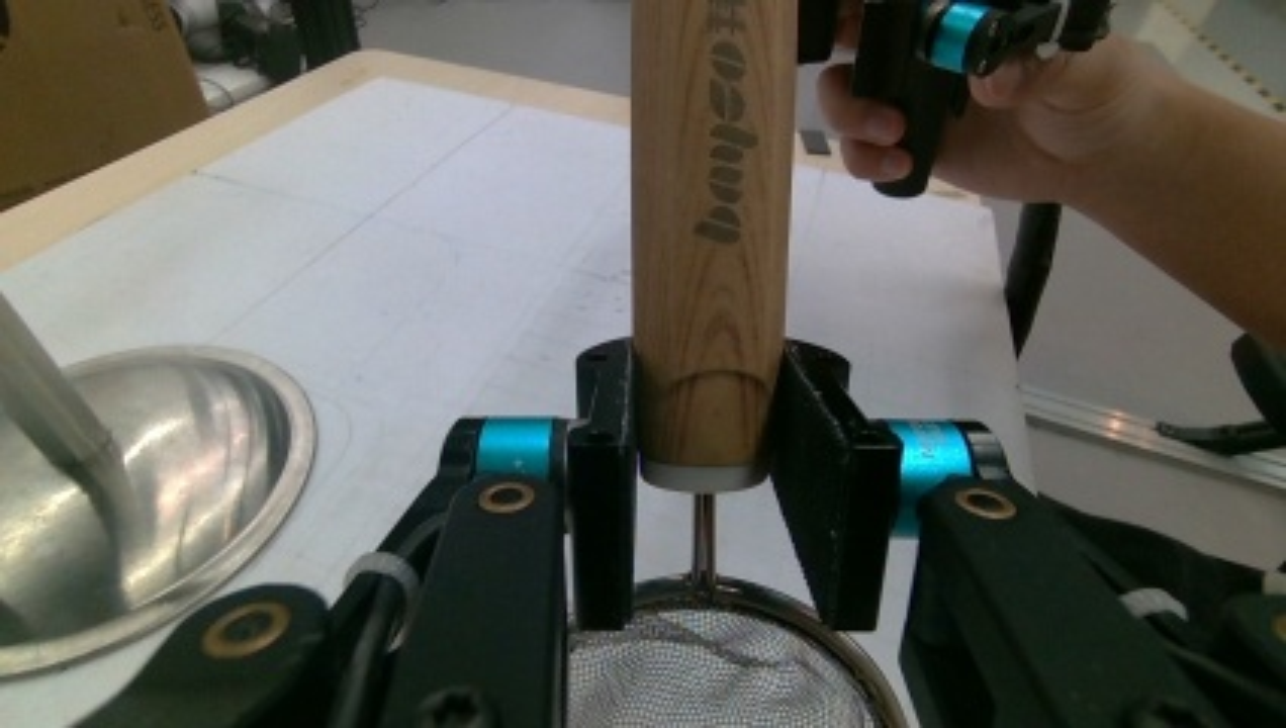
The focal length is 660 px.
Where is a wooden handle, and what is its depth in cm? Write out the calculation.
Location: (711, 92)
Edge pixels: (632, 245), (787, 245)
Apparent size = 787 − 632 = 155 px
Physical size ≈ 2.0 cm
Distance from the camera = focal length × physical size / apparent size = 660 × 2.0 / 155 = 8.5 cm
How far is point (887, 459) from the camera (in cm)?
6.9
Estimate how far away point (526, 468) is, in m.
0.07
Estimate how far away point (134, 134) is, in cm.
159.3
